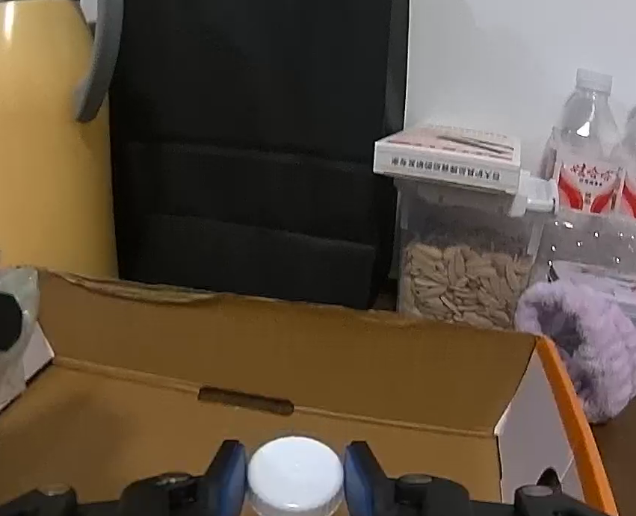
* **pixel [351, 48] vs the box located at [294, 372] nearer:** The box located at [294, 372].
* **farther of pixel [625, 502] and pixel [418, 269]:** Pixel [418, 269].
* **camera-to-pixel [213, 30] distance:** 42.2 cm.
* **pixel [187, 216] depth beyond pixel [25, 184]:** 12.4 cm.
